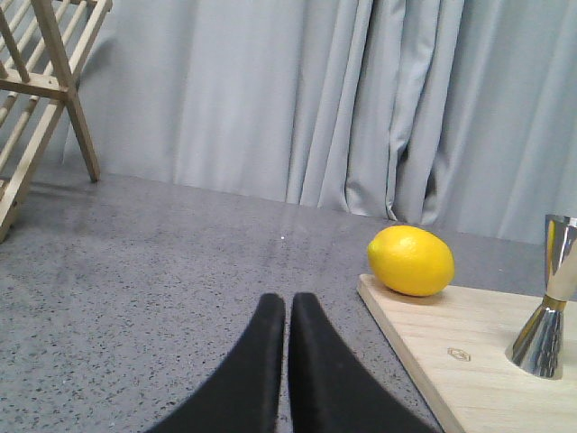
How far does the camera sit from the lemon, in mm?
397 mm
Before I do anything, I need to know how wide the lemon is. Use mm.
85 mm
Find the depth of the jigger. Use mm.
336 mm
